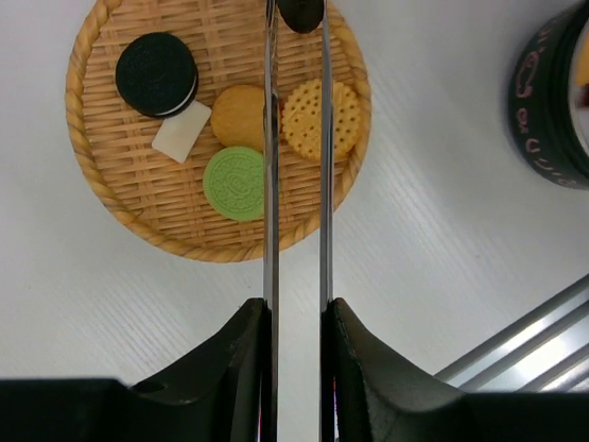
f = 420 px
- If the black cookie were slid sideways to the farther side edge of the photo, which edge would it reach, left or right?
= right
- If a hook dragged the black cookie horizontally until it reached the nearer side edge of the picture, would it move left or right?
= left
